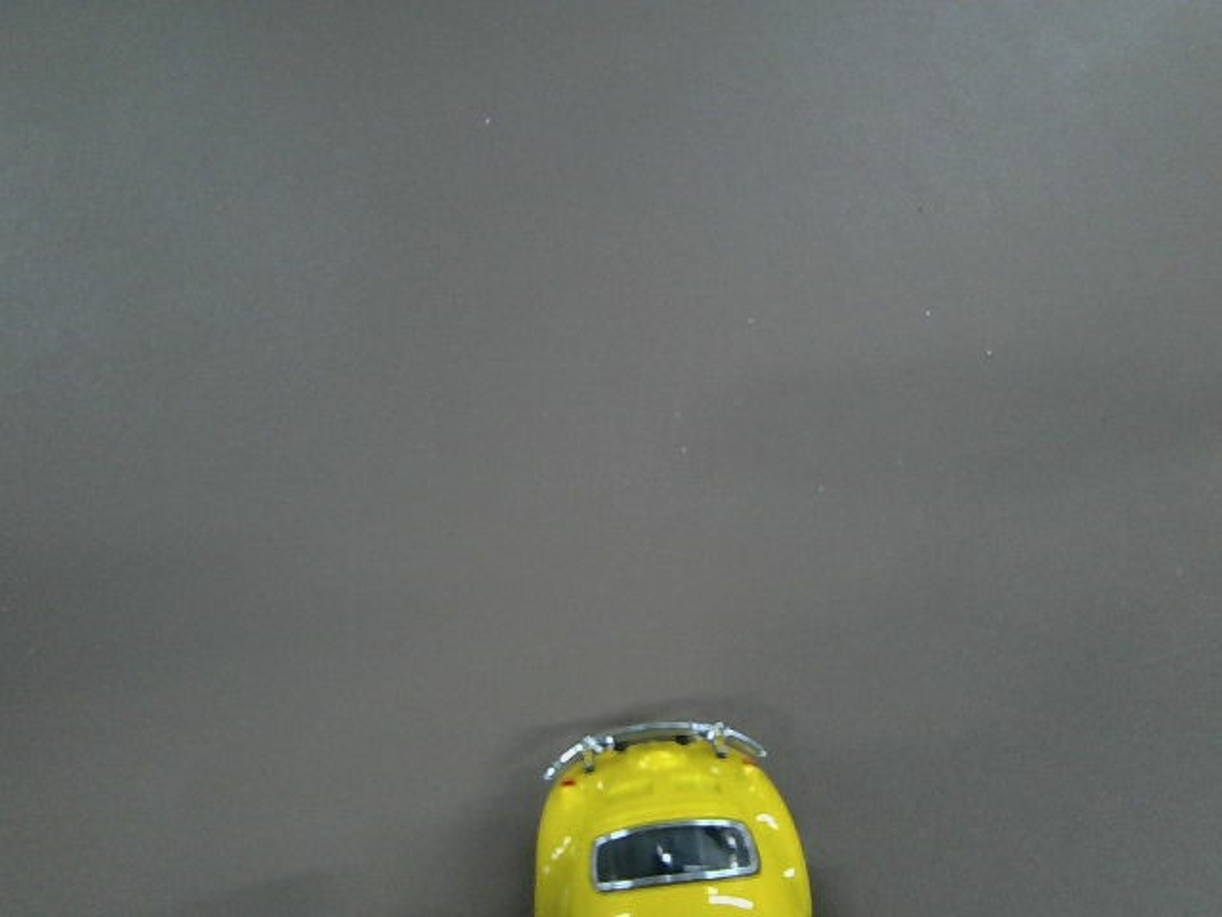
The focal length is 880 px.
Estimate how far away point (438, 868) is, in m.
0.167
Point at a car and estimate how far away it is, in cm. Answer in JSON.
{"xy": [663, 820], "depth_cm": 14.8}
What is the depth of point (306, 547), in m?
0.197
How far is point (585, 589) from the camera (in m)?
0.191
